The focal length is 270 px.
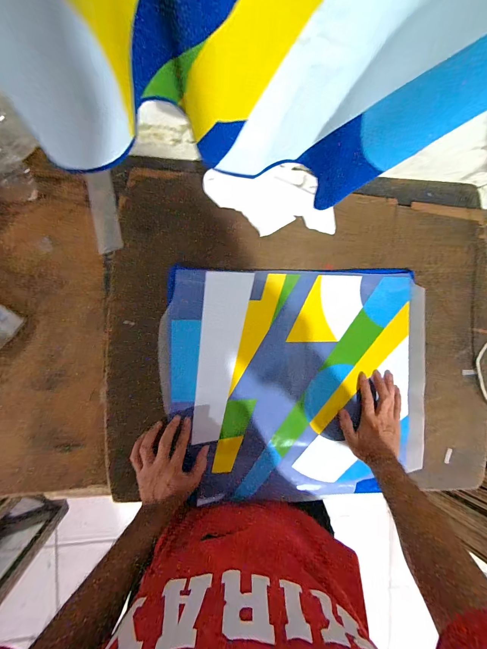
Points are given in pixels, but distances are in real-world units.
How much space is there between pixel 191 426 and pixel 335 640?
329 mm

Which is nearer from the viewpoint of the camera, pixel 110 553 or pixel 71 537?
pixel 110 553

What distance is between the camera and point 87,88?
0.610 ft

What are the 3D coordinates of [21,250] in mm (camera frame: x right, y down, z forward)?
(-382, -127, 470)

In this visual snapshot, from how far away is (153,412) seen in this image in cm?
48.4

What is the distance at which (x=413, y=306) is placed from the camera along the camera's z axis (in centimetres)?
57.2

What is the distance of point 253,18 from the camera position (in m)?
0.151

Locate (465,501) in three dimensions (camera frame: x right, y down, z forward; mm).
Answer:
(672, 536, 825)

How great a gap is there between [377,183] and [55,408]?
81.2cm

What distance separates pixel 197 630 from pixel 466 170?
2.681 feet

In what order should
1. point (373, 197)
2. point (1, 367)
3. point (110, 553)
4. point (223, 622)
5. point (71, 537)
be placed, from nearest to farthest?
point (223, 622) < point (110, 553) < point (1, 367) < point (373, 197) < point (71, 537)

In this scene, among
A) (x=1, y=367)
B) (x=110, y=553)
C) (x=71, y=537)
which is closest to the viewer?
(x=110, y=553)

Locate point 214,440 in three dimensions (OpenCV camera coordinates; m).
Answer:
(-0.054, 0.217, 0.509)

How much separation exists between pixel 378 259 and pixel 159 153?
0.474 meters

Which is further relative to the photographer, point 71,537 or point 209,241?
point 71,537

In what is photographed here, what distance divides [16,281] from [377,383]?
0.698 metres

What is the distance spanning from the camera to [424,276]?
23.22 inches

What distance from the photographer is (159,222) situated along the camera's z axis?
504 mm

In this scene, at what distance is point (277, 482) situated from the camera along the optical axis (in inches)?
21.05

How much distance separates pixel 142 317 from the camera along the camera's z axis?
0.495m

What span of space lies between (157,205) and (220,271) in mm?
167

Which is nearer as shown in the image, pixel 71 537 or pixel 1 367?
pixel 1 367

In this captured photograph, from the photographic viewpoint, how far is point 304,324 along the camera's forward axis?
542 millimetres
